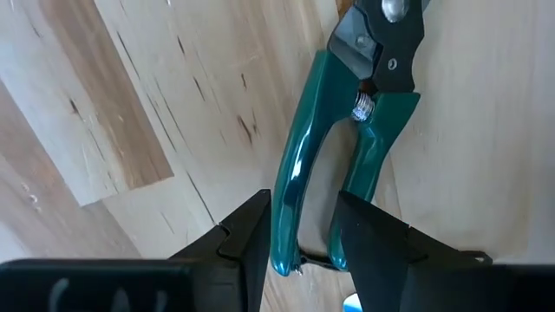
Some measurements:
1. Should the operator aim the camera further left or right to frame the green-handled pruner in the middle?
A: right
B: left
A
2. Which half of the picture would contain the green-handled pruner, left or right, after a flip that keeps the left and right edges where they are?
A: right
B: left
A
